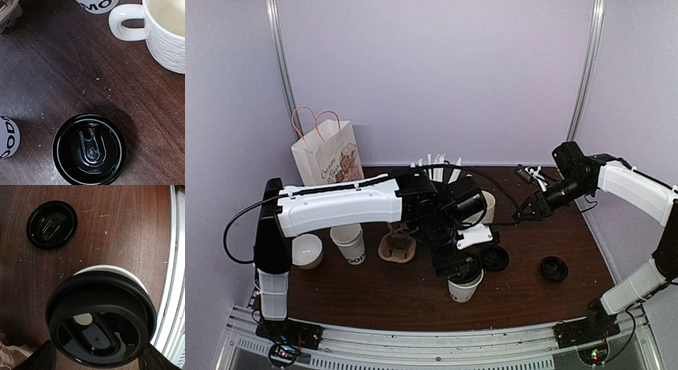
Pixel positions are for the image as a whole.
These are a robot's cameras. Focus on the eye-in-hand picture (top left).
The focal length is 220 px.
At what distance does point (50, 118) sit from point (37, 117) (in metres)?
0.02

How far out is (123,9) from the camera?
21.2 cm

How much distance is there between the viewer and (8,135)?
275 mm

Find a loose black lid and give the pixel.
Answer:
(90,151)

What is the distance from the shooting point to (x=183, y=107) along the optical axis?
24.6cm

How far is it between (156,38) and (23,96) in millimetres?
204

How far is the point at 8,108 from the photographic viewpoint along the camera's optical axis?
0.32 meters

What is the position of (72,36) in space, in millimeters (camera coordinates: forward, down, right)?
(311, -80, -27)

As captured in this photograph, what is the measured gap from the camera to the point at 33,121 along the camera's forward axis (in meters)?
0.30

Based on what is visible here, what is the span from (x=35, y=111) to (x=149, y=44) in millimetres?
177

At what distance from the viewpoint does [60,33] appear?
31.8 cm

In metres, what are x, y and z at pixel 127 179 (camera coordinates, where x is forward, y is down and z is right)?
(0.249, 0.102, 0.043)

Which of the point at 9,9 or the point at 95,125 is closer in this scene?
the point at 95,125

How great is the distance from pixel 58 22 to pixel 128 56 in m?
0.12

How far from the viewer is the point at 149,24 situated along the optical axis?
0.20 meters

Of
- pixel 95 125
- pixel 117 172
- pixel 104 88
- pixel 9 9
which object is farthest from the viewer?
pixel 9 9

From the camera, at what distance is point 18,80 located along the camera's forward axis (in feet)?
1.07

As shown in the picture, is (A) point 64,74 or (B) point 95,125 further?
(A) point 64,74
